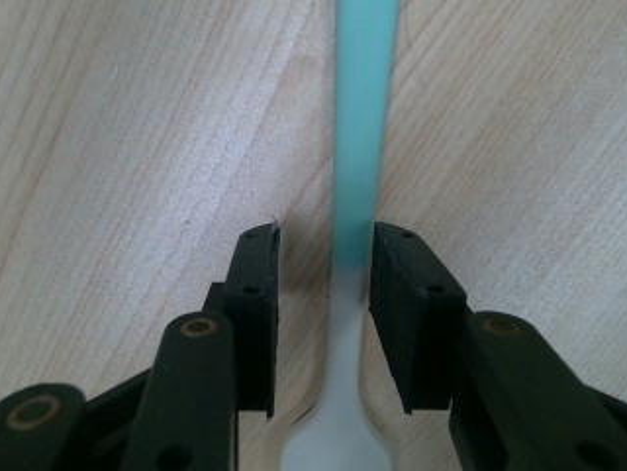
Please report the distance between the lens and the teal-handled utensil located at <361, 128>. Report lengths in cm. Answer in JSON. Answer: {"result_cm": 10.8}
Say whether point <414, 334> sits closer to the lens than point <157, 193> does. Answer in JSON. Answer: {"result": true}
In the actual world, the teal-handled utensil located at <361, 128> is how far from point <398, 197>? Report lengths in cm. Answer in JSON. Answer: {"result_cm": 2.0}
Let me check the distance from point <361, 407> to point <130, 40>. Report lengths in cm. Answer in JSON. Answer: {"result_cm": 11.3}
